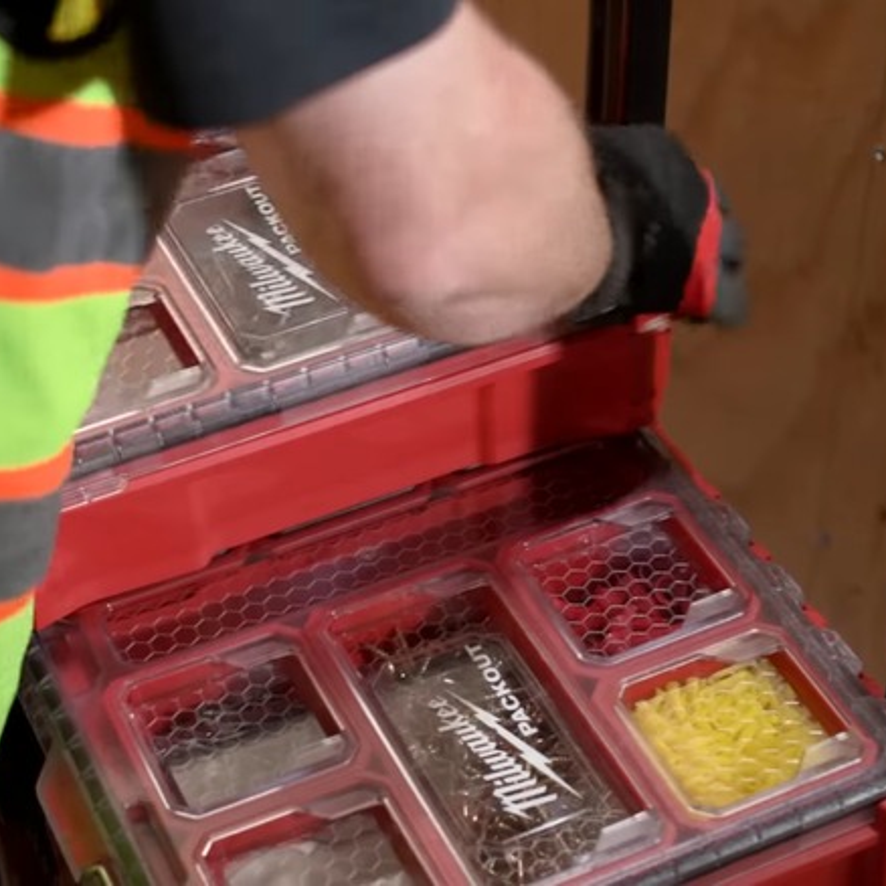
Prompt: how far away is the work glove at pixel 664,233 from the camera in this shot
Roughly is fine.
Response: 1.5 metres

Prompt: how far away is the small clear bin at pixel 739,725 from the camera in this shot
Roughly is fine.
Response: 1.6 metres

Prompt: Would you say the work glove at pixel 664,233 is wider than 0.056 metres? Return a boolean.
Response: true

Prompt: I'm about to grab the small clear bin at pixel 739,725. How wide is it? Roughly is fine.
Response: 0.1 metres

